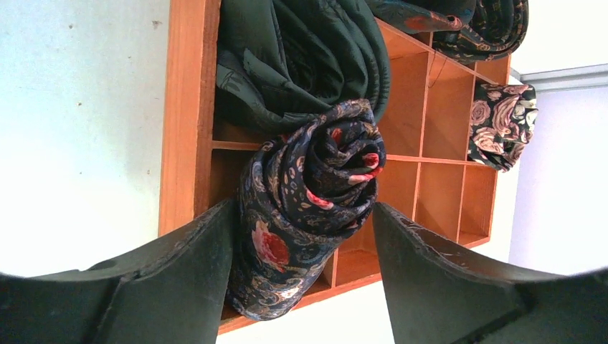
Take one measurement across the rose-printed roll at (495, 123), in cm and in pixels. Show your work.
Physical size ≈ 6.1 cm
Edges: (471, 119), (532, 131)
Size in the image = √((532 − 471)² + (131 − 119)²) = 62 px
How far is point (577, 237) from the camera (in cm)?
51.3
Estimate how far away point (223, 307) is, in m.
0.147
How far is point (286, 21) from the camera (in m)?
0.139
